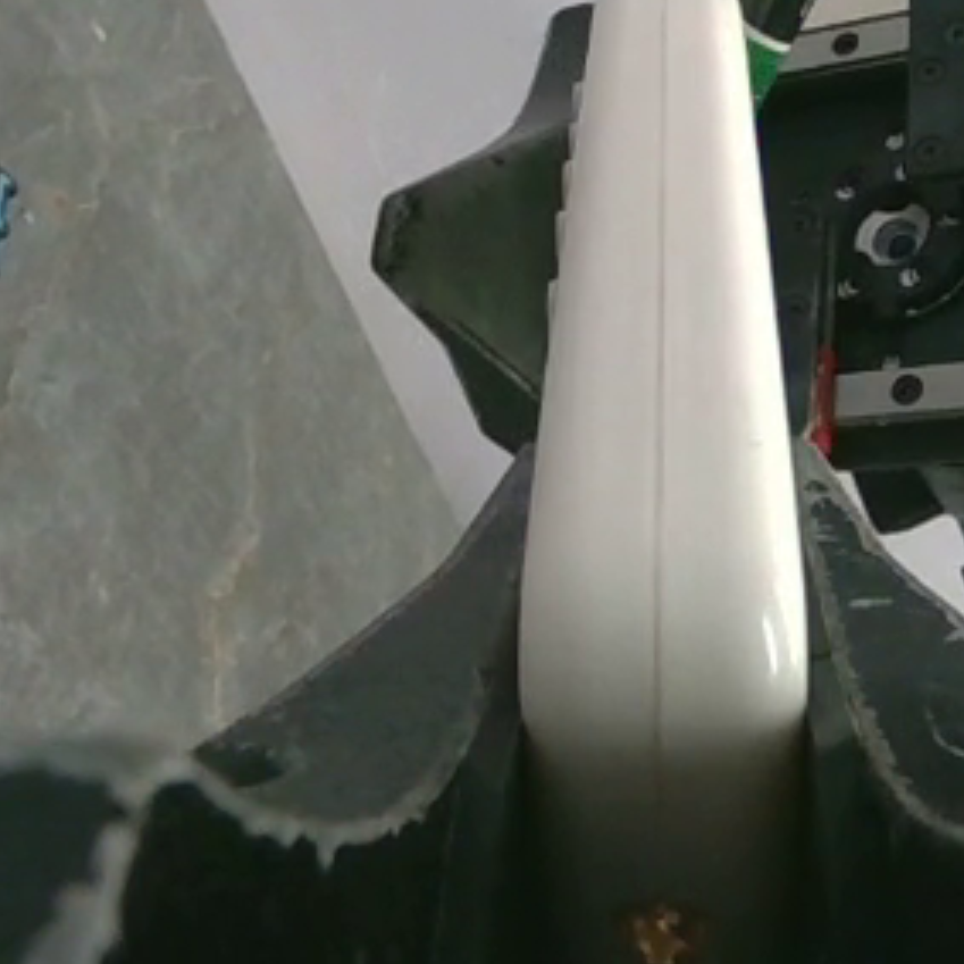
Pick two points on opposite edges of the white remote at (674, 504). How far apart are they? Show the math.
True size ≈ 1.7 cm
Edges: (529, 504), (795, 504)
Size in pixels = 795 - 529 = 266 px
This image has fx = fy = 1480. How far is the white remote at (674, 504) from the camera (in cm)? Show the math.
Depth = focal length · true size / size in pixels = 1480 · 1.7 / 266 = 9.5 cm
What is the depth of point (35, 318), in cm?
48.8
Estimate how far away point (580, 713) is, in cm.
8.3
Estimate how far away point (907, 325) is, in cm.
28.2
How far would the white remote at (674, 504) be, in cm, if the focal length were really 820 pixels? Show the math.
Depth = focal length · true size / size in pixels = 820 · 1.7 / 266 = 5.2 cm
